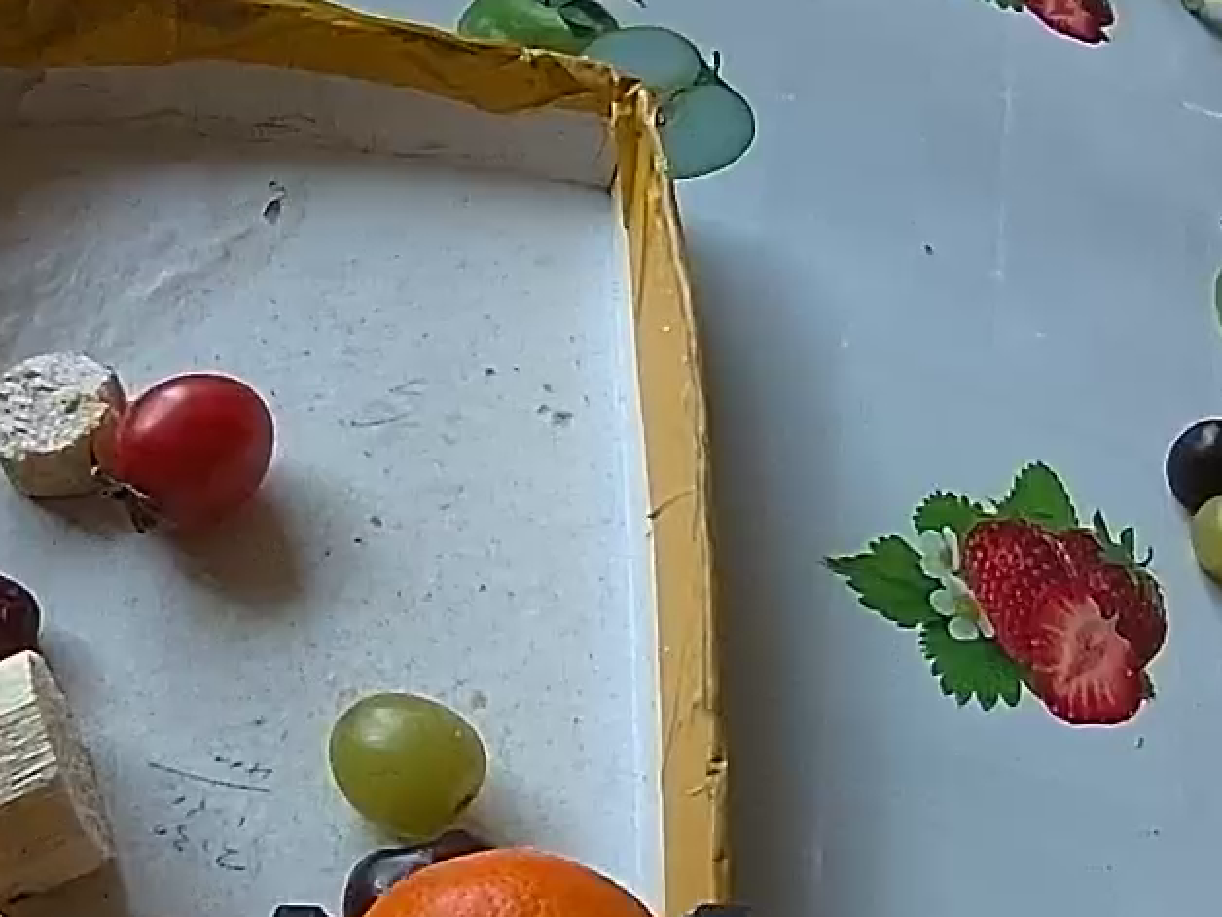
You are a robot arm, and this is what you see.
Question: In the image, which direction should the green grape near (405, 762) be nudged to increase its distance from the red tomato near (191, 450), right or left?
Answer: Right

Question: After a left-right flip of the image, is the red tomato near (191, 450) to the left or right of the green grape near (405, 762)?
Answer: Right

